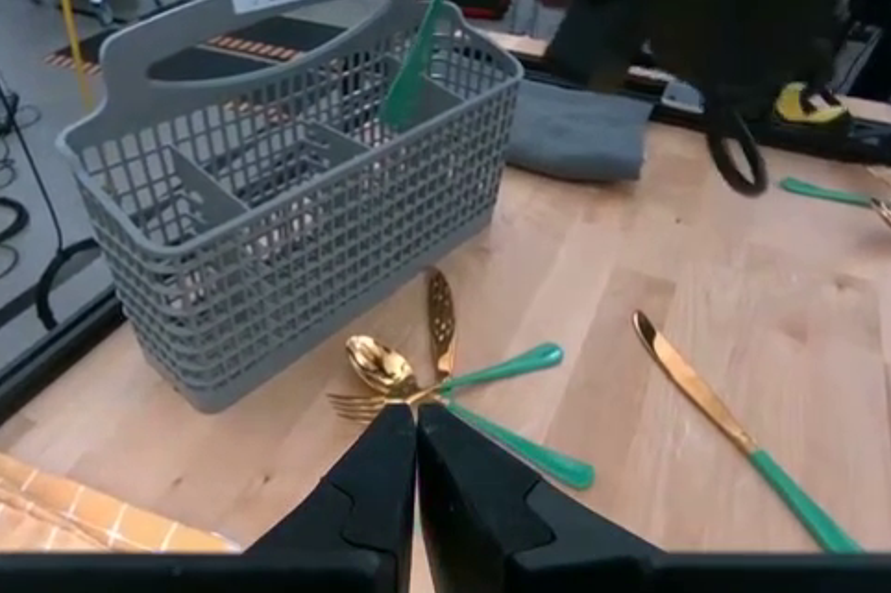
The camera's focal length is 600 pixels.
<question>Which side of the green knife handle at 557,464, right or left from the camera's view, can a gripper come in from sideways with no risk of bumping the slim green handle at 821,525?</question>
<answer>left</answer>
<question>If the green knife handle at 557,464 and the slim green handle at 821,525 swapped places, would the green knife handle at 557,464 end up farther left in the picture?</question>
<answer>no</answer>
